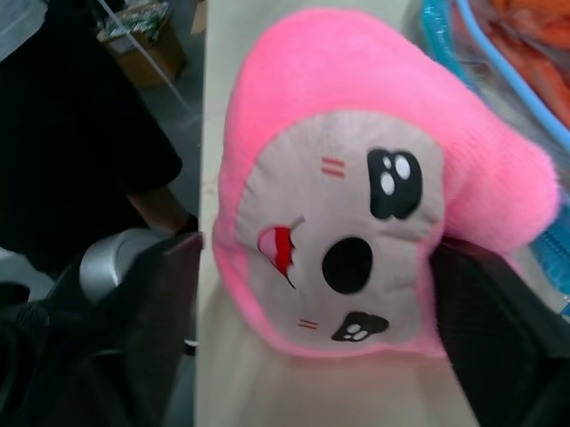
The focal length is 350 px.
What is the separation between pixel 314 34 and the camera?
0.301 feet

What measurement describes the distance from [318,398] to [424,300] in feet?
0.136

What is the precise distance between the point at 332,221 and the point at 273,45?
0.160 ft

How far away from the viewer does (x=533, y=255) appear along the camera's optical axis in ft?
0.336

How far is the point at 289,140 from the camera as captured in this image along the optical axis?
0.083m

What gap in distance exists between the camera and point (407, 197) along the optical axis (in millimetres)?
79

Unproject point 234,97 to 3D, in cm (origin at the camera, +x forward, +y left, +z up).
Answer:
(9.3, 1.2, 3.1)

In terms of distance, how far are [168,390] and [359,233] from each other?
2.15 inches

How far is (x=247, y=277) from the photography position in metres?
0.101

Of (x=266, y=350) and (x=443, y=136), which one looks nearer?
(x=443, y=136)

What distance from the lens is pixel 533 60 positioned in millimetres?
136

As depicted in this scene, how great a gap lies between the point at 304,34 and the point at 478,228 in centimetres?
6.5

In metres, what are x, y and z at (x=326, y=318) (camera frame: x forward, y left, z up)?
(0.095, -0.013, -0.029)

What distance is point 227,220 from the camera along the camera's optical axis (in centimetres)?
9.4

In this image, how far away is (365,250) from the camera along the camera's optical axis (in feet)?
0.273

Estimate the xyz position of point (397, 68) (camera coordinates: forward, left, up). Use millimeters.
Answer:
(86, -29, 36)

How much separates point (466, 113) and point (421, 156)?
0.053 feet

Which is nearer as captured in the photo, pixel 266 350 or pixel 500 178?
pixel 500 178

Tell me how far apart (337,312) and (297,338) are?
0.060 feet

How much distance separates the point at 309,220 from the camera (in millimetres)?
85
